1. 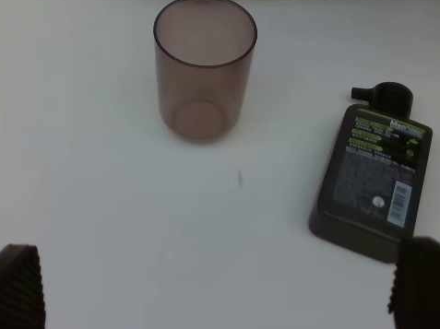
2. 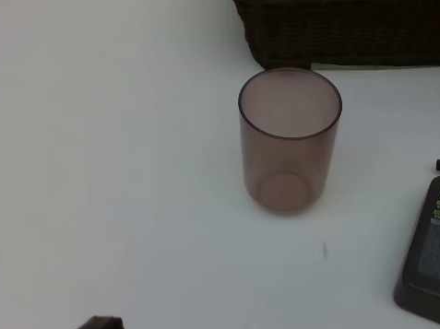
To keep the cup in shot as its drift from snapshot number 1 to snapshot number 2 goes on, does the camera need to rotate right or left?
right
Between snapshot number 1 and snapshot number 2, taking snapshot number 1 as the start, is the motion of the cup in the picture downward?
yes
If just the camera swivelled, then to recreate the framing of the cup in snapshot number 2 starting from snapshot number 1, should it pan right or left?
left
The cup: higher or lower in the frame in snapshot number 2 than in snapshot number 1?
lower
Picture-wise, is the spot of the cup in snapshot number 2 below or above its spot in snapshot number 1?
below
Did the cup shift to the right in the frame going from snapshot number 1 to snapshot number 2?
yes
